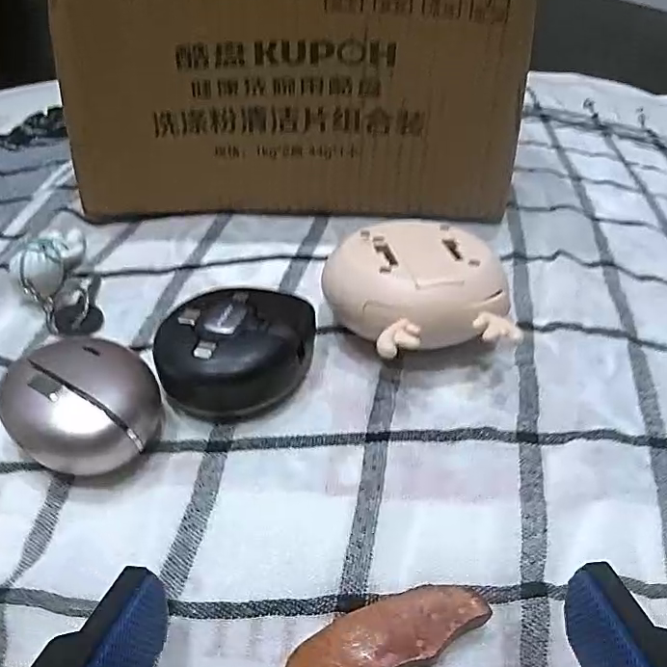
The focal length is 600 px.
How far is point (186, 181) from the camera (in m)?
0.28
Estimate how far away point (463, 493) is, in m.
0.18
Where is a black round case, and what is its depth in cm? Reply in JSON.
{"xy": [234, 351], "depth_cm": 18.8}
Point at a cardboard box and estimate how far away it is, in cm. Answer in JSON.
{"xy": [331, 67], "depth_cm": 23.7}
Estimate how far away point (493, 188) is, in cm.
28.2
